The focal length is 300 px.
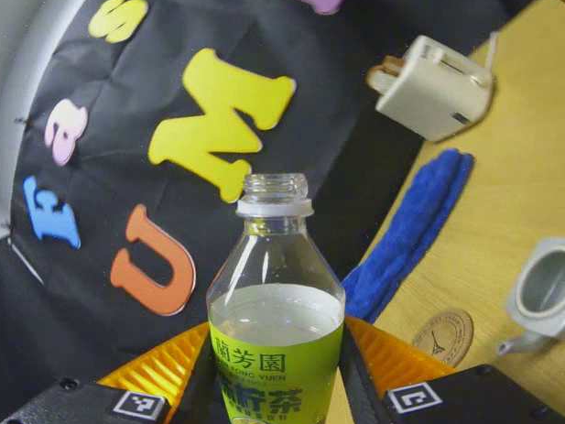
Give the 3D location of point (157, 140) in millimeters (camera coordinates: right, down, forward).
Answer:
(-312, -200, 661)

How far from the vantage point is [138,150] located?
68.7cm

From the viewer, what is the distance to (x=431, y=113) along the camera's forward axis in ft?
1.403

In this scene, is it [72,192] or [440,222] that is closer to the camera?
[440,222]

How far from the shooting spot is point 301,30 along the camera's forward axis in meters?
0.567

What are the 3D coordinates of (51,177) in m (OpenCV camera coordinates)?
(-0.799, -0.126, 0.779)

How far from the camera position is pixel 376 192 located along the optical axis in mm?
600

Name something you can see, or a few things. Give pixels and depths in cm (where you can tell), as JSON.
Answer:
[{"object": "uncapped water bottle", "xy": [277, 320]}, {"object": "table", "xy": [556, 128]}, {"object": "coaster", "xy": [444, 335], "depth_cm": 24.0}]

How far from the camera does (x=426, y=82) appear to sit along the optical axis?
360 mm

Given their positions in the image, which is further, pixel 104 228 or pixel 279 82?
pixel 104 228

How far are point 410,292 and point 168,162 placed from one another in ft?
2.012

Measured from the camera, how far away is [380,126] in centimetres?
57.7

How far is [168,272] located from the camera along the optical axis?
2.332 ft

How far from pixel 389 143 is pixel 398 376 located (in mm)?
585

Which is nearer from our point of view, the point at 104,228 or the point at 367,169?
the point at 367,169

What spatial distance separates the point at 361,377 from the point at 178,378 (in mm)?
63

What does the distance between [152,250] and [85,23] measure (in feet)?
3.107

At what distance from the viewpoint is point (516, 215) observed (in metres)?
0.230
